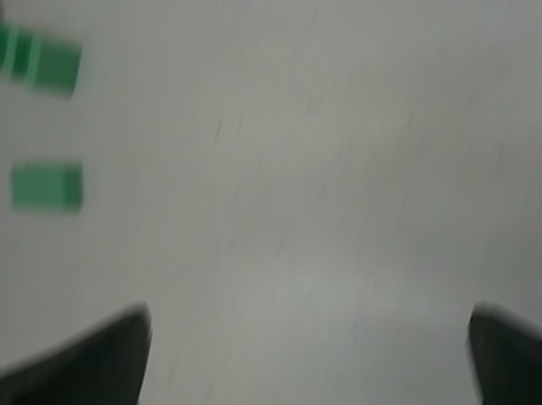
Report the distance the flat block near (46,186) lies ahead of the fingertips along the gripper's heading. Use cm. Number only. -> 17.9
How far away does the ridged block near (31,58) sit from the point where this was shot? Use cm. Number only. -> 33.1
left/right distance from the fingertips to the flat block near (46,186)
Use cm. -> 18.2 to the left
